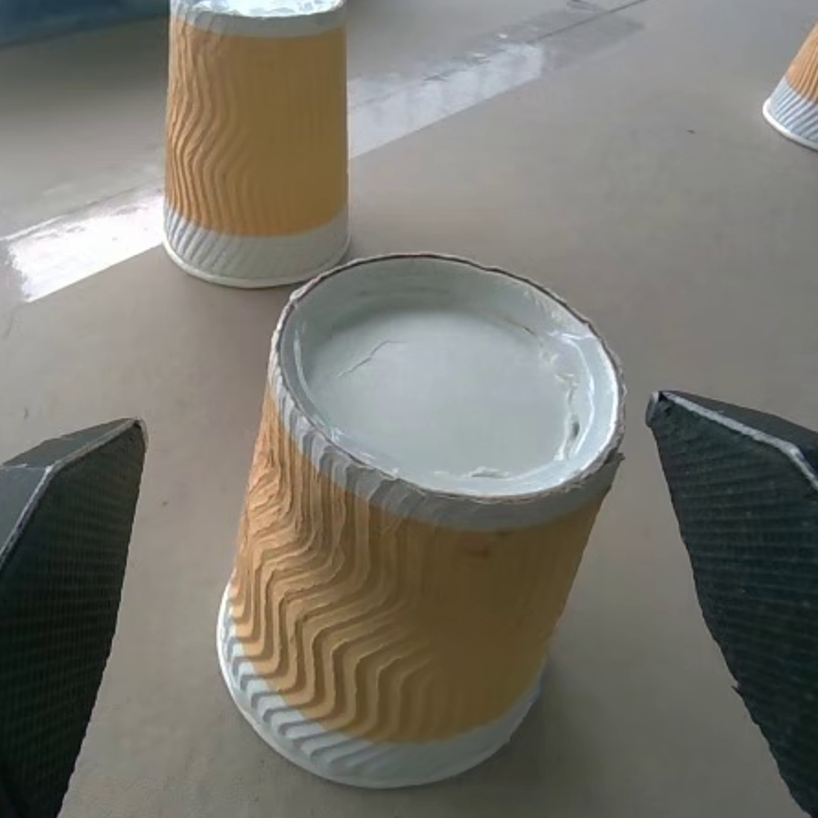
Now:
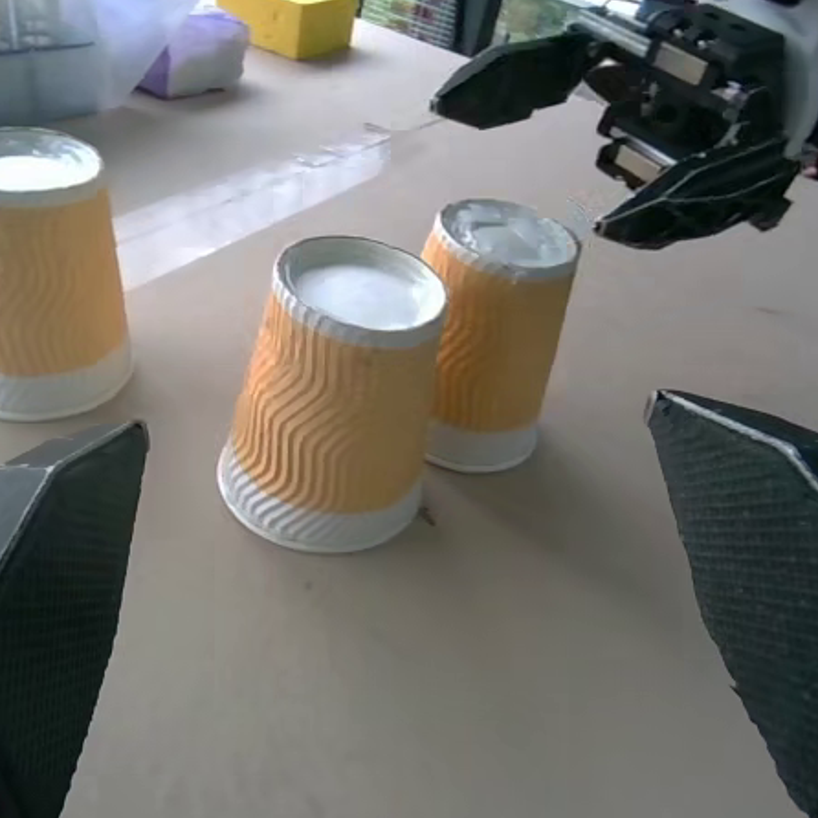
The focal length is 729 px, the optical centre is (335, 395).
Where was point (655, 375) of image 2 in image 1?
out of view
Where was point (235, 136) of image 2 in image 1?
[431, 14]
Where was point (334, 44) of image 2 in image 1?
out of view
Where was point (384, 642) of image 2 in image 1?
hidden
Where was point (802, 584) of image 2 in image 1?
on the gripper
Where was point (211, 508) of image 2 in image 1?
hidden
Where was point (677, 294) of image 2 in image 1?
out of view
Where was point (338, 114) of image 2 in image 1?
out of view
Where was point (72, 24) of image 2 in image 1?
out of view
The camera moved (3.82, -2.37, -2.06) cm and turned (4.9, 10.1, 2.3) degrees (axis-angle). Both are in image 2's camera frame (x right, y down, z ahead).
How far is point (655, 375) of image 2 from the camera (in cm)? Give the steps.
Match in image 1: out of view, so can't triangulate
Depth ≈ 35.0 cm
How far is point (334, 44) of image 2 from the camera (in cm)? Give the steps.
Match in image 1: out of view, so can't triangulate
Depth ≈ 69.6 cm
